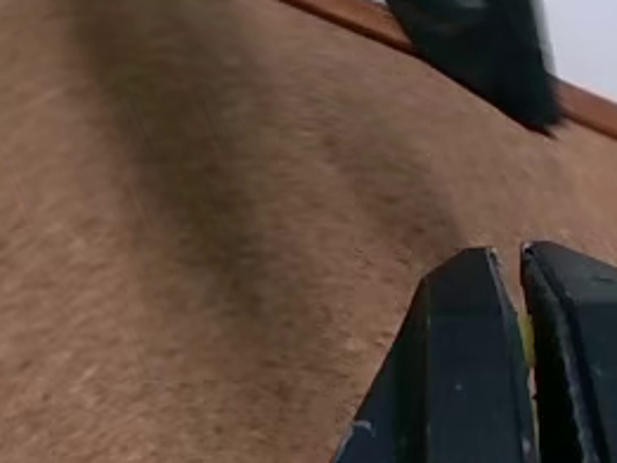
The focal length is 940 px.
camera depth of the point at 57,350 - 17.4cm.
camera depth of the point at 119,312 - 18.4cm.
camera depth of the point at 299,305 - 20.0cm.
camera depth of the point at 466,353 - 7.2cm.
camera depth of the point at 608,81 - 33.4cm.
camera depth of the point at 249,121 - 23.4cm.
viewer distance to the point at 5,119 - 20.7cm.
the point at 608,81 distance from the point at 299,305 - 18.9cm.
